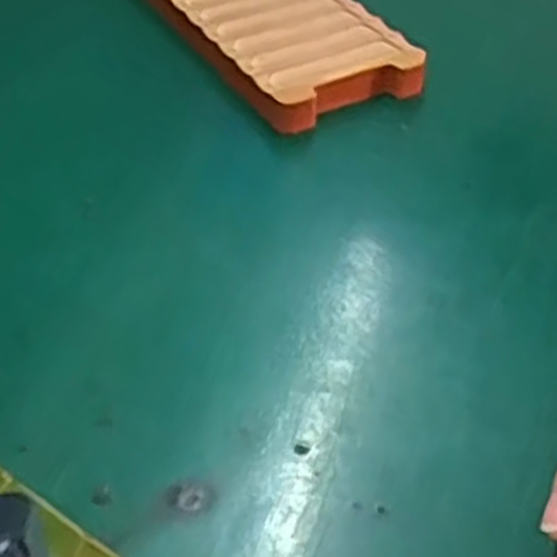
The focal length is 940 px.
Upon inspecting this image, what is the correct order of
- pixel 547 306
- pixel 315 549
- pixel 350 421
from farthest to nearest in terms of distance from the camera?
pixel 547 306, pixel 350 421, pixel 315 549

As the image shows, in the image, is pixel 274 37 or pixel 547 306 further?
pixel 274 37

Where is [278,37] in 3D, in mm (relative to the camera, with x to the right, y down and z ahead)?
(0, -105, 410)

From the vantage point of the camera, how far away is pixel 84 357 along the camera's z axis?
0.973 ft

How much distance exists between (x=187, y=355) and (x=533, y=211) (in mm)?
141

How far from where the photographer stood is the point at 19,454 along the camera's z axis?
0.875 ft

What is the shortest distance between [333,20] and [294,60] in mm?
39

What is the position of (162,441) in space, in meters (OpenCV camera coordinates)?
(-0.033, 0.047, 0.269)

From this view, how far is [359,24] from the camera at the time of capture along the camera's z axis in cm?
42.1

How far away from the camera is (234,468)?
0.862 ft

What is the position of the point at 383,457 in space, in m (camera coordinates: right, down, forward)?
(0.030, 0.051, 0.267)

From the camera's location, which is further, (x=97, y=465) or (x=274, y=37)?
(x=274, y=37)

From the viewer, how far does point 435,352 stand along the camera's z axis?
299mm

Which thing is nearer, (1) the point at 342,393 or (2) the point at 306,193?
(1) the point at 342,393

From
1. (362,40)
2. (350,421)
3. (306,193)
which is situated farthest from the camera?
(362,40)

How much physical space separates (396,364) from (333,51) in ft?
0.55

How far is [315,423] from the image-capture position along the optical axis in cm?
27.4

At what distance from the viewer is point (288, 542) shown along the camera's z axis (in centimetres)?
24.6

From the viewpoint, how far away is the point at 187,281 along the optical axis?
32.5 cm

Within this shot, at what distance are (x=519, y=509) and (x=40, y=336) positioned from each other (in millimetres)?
157

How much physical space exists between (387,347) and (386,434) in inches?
1.34

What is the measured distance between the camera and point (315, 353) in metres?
0.29

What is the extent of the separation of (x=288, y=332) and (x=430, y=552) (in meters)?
0.09
